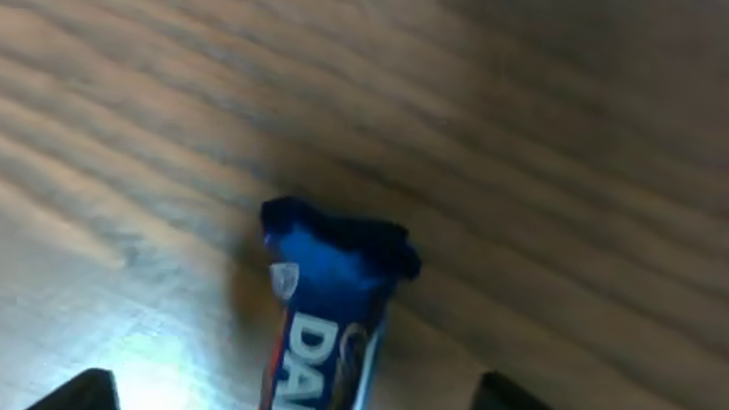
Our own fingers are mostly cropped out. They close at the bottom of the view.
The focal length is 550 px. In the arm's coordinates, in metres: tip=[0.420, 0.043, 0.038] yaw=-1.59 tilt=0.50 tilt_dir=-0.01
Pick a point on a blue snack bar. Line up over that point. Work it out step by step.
Blue snack bar: pixel (343, 257)
Where the gripper would land: (285, 374)
Error right in the image ≈ 0.013 m
Error up in the image ≈ 0.024 m
Image right, in the arm's axes = (cos(yaw), sin(yaw)) = (cos(-1.59), sin(-1.59)) = (-0.019, -1.000)
Image up, in the arm's axes = (-sin(yaw), cos(yaw)) = (1.000, -0.019)
Move = error right × image right + error up × image up = 0.013 × (-0.019, -1.000) + 0.024 × (1.000, -0.019) = (0.024, -0.013) m
Goal = tip + move = (0.420, 0.043) + (0.024, -0.013) = (0.444, 0.030) m
Length of the move = √(0.024² + (-0.013)²) = 0.027 m
Already lined up (within 0.02 m)? 0.027 ≥ 0.02, so no
